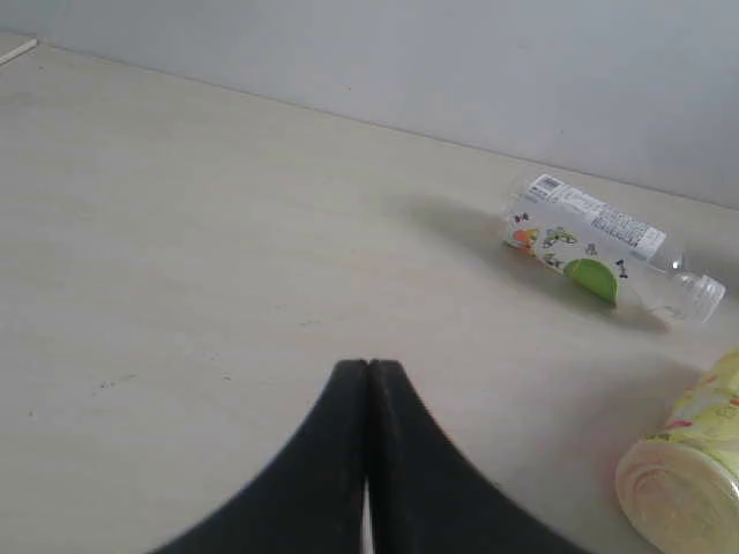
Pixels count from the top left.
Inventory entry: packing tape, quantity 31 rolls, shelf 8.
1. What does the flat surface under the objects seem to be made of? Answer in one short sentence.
It seems to be made of pale wood.
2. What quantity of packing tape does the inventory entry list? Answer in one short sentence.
The entry lists 31 rolls of packing tape.
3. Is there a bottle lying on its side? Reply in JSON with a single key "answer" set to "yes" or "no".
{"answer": "yes"}
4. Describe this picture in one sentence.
A dark gripper points over a pale wooden surface, with a labelled clear bottle lying on its side and a yellow container partly in view at the lower right.
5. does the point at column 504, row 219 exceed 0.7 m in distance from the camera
No.
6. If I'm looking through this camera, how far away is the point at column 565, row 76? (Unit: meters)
0.614 m.
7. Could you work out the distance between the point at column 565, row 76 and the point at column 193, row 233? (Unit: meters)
0.427 m.
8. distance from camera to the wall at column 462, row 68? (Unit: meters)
0.616 m.
